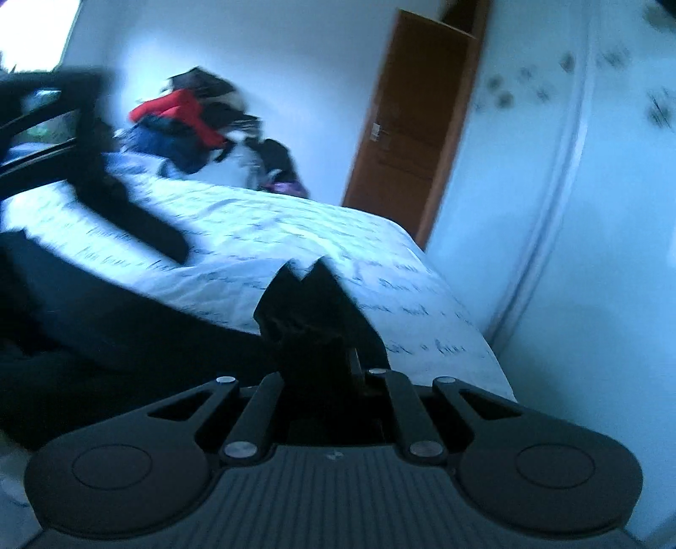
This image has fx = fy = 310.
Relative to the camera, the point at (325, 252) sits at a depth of 49.0 cm.
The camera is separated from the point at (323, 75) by 207.2 cm.
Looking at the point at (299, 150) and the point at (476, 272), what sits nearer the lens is the point at (476, 272).
